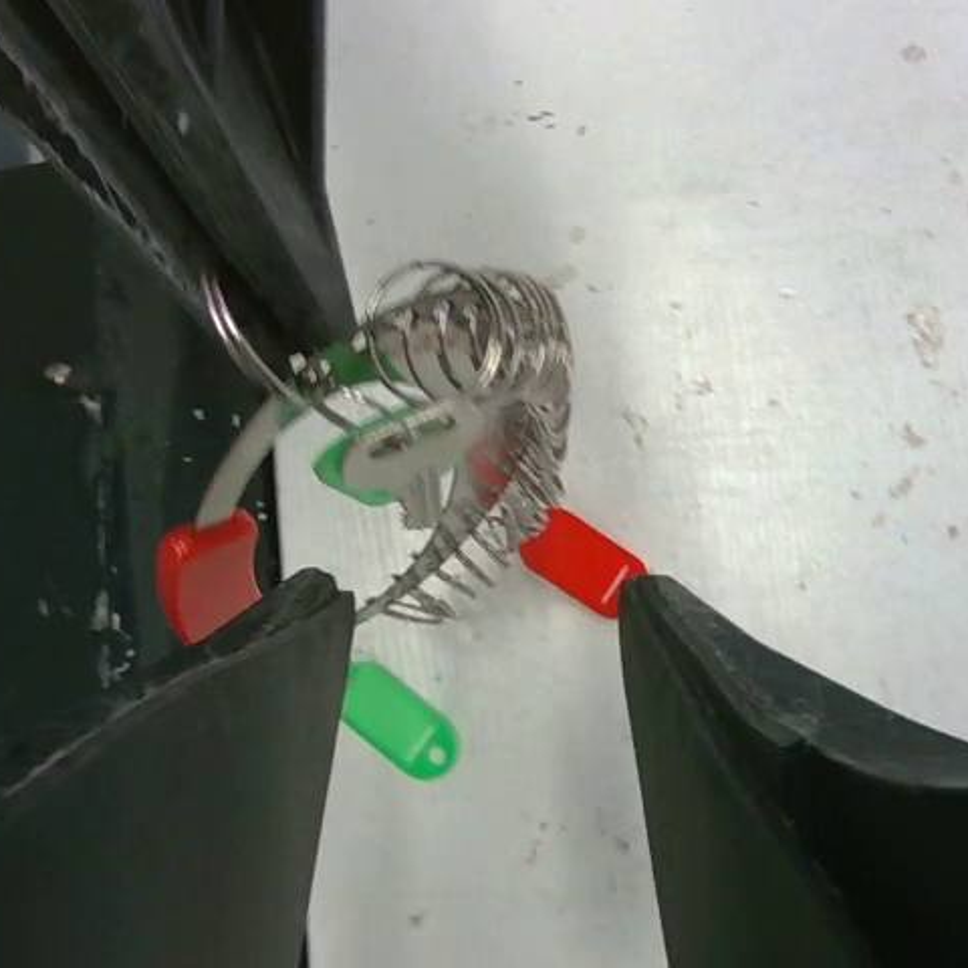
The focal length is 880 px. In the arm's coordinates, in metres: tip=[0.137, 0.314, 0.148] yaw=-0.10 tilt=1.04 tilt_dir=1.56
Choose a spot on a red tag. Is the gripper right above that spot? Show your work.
Red tag: at (571, 555)
Where the gripper would land: (551, 608)
Gap right in the picture ≈ 0.007 m
Gap up in the picture ≈ 0.016 m
Picture right, in the arm's axes = (cos(yaw), sin(yaw)) = (cos(-0.10), sin(-0.10)) = (0.995, -0.100)
Picture up, in the arm's axes = (-sin(yaw), cos(yaw)) = (0.100, 0.995)
Move = gap right · picture right + gap up · picture up = 0.007 · (0.995, -0.100) + 0.016 · (0.100, 0.995) = (0.009, 0.015) m
Goal = tip + move = (0.137, 0.314) + (0.009, 0.015) = (0.146, 0.329) m
Length of the move = √(0.009² + 0.015²) = 0.017 m
Lined up (within 0.02 m)? 0.017 < 0.02, so yes
